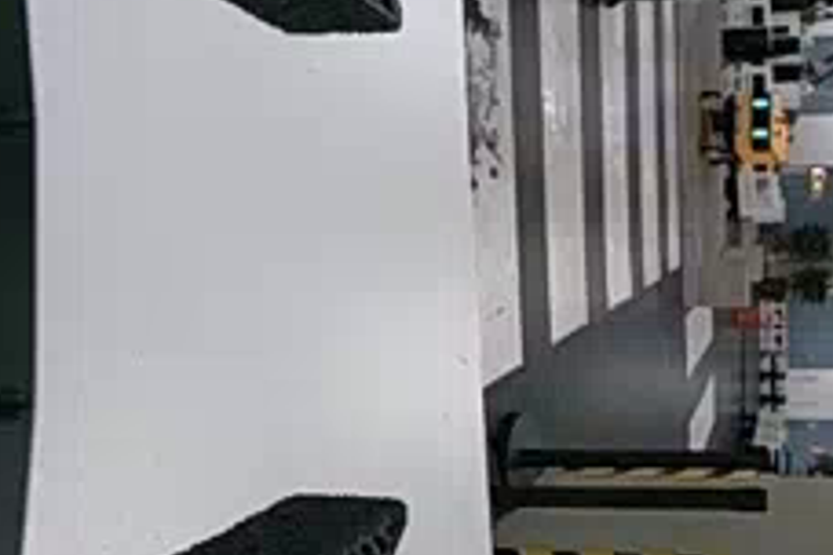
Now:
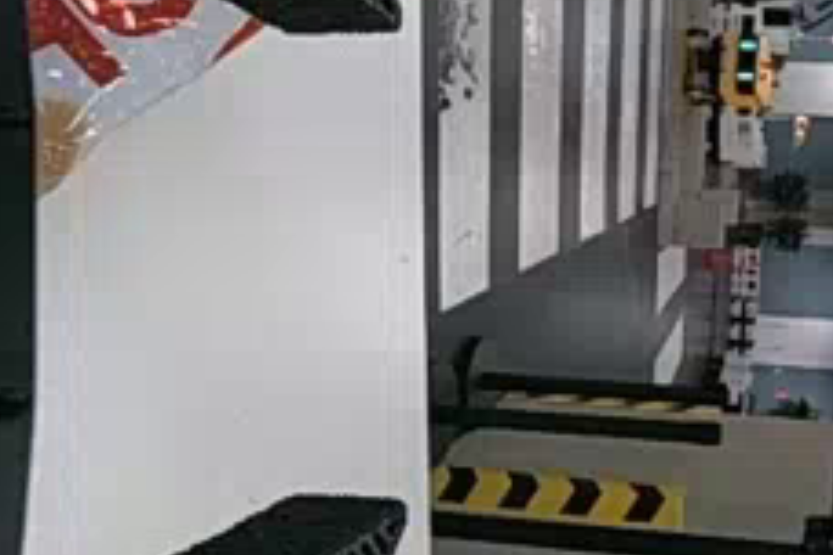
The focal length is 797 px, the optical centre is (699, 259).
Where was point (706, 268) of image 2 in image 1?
[734, 326]
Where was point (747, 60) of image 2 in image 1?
[760, 117]
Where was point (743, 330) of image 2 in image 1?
[774, 385]
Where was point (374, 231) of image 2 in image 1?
[431, 338]
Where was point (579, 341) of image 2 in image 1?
[613, 409]
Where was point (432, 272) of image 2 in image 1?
hidden
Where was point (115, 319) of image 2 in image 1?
[193, 463]
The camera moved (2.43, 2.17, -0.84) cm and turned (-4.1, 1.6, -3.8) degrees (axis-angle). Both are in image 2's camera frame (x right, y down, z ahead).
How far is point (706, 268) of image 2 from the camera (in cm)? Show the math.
Same point in image 1: (734, 326)
Lens distortion: small
With the camera's turn undone = (734, 326) rotated by (4.1, -1.6, 3.8) degrees = (709, 270)
Shift in x = 709 − 706 = 3 px, too small to triangulate
Estimated depth ≈ 968.7 cm
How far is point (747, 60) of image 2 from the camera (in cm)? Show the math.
Same point in image 1: (760, 117)
Lens distortion: small
With the camera's turn undone = (760, 117) rotated by (4.1, -1.6, 3.8) degrees = (750, 61)
Shift in x = 750 − 747 = 3 px, too small to triangulate
Estimated depth ≈ 684.1 cm
